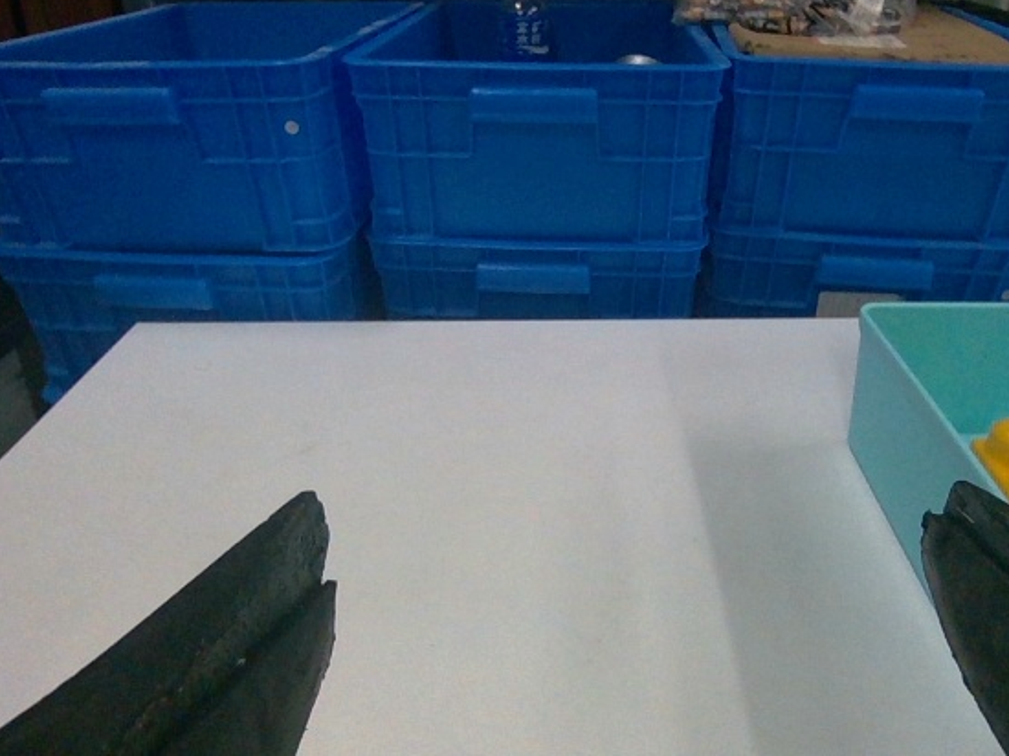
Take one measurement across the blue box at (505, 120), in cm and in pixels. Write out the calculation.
Physical span ≈ 29.0 cm
Opposite edges: (365, 119), (712, 122)
Span in pixels = √((712 - 365)² + (122 - 119)²) = 347 px
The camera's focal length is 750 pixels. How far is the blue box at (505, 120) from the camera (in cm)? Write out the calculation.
Distance from the camera = focal length × physical span / span in pixels = 750 × 29.0 / 347 = 62.7 cm
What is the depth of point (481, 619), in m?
0.380
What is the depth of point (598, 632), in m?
0.373
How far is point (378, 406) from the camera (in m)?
0.542
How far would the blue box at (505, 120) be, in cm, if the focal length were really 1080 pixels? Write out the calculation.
Distance from the camera = focal length × physical span / span in pixels = 1080 × 29.0 / 347 = 90.3 cm
